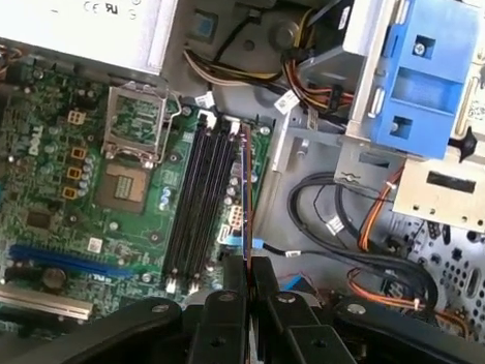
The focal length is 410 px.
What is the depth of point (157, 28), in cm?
21.5
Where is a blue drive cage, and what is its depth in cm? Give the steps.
Location: (428, 52)
Endpoints: (387, 63), (464, 85)
Apparent size = √((464 - 387)² + (85 - 63)²) = 80 px
Real size ≈ 4.2 cm
Depth = focal length × real size / apparent size = 410 × 4.2 / 80 = 21.5 cm
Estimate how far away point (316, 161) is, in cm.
38.7
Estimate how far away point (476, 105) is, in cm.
22.6
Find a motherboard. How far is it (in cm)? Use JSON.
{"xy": [116, 196], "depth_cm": 36.8}
